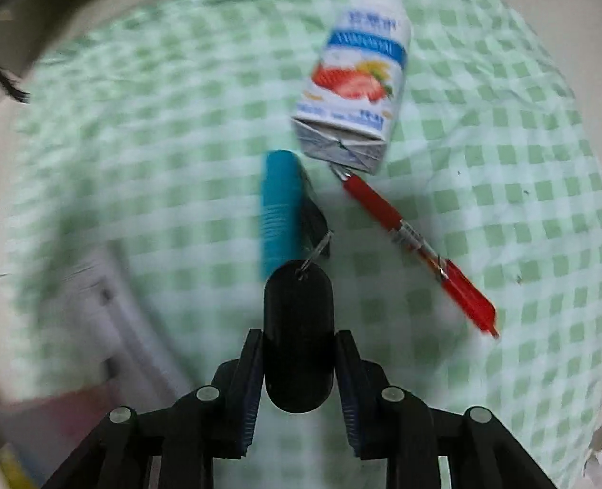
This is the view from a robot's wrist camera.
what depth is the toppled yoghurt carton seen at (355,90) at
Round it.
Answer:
13 centimetres
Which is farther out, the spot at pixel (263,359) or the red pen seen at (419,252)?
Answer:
The red pen seen at (419,252)
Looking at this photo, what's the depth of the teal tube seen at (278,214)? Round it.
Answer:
14 centimetres
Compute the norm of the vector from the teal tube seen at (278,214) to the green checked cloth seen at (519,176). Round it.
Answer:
14 centimetres
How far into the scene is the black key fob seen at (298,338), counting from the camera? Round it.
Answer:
11 centimetres
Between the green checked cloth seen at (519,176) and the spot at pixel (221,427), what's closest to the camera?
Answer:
The spot at pixel (221,427)
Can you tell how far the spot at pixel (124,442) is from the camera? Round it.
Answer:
5 centimetres
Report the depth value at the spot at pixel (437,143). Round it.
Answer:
15 centimetres
